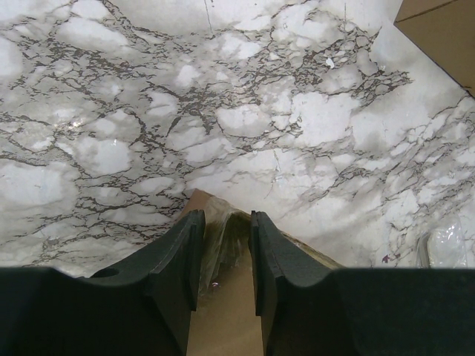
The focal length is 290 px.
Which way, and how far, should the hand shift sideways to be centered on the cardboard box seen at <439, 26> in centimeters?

Just about 15.9 cm right.

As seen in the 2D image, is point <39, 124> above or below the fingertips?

Point <39, 124> appears above the fingertips in the 2D image.

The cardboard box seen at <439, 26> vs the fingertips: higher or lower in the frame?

The cardboard box seen at <439, 26> is higher in the frame.

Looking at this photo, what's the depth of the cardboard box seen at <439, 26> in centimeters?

Depth: 21.9 cm.

